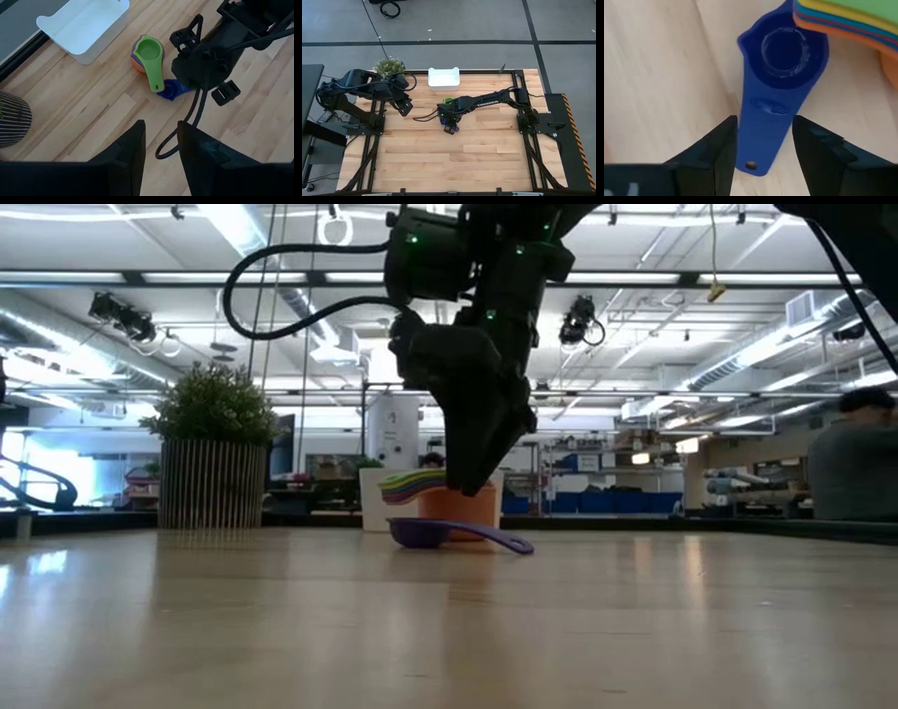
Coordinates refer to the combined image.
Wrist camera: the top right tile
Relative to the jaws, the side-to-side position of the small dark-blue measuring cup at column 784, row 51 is 1.2 cm right.
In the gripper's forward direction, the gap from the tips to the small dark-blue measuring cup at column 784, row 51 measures 3.2 cm.
